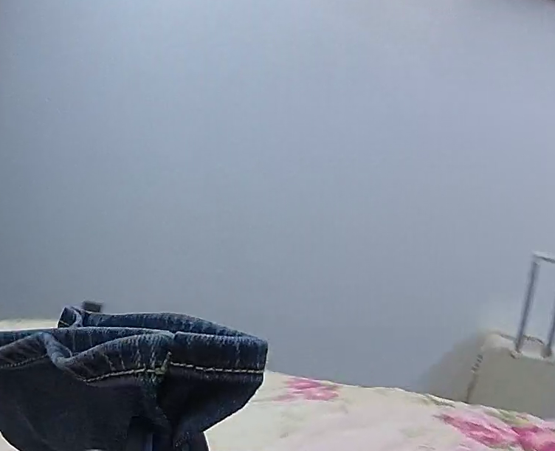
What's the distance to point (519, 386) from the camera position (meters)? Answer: 1.827 meters
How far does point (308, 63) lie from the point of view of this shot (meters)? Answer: 2.010 meters
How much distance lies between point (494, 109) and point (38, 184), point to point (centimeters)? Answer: 182.5 centimeters
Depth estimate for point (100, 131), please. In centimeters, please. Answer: 206.3 centimeters
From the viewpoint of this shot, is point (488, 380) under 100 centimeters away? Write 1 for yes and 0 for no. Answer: 0
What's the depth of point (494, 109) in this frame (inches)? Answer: 77.6 inches
